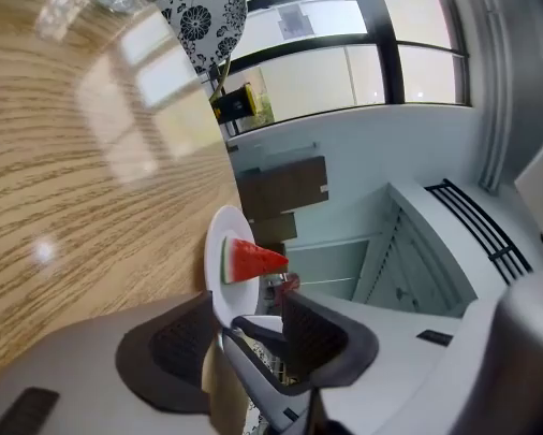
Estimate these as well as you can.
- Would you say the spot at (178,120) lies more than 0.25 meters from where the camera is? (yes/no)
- no
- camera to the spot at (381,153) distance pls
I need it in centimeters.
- 198.8 centimeters
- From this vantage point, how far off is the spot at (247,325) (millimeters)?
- 134 millimeters
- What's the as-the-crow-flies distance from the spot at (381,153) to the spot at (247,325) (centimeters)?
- 262.2 centimeters
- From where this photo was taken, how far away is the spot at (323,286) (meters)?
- 3.863 meters
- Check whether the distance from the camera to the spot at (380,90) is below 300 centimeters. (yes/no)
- yes
